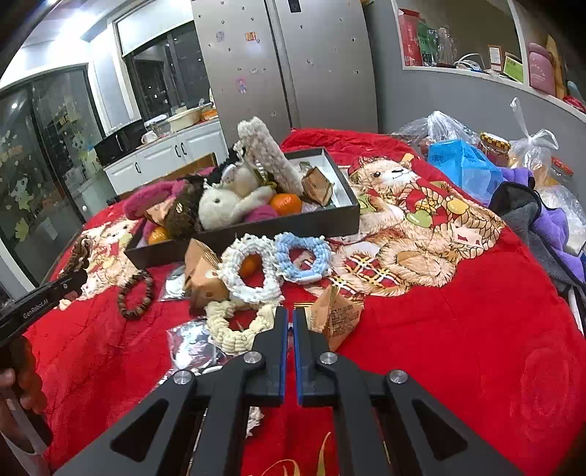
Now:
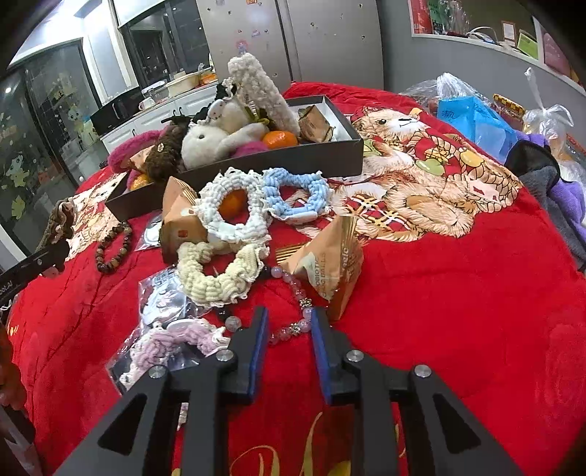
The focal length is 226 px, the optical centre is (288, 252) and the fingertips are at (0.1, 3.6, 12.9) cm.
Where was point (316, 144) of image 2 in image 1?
[318, 209]
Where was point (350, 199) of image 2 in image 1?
[348, 259]
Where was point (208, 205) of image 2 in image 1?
[230, 270]
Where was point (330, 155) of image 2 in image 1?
[331, 218]
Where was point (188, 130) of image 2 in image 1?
[203, 191]
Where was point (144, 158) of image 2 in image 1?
[162, 214]
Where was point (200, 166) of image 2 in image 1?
[217, 228]
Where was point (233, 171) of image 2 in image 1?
[249, 238]
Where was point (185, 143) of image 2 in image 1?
[202, 205]
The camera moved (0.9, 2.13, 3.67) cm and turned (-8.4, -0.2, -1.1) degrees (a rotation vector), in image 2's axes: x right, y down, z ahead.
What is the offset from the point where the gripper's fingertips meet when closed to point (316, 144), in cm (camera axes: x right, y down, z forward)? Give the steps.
In image 1: (318, 209)
Lens distortion: too large to triangulate
Depth by eye ≈ 18.4 cm
Right of the camera ≈ 2.5 cm
Down from the camera ≈ -9.7 cm
Offset = (right, down, depth) − fingertips = (2.5, -9.7, 18.4) − (0.1, 3.6, 12.9) = (2.4, -13.3, 5.5) cm
If I closed now, would that point be between the fingertips? no
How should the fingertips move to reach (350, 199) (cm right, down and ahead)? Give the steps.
In image 1: (348, 259)
Lens distortion: too large to triangulate
Depth by eye ≈ 18.6 cm
Right of the camera ≈ 5.3 cm
Down from the camera ≈ -4.6 cm
Offset = (right, down, depth) − fingertips = (5.3, -4.6, 18.6) − (0.1, 3.6, 12.9) = (5.2, -8.2, 5.7) cm
If I closed now, would that point be between the fingertips? no
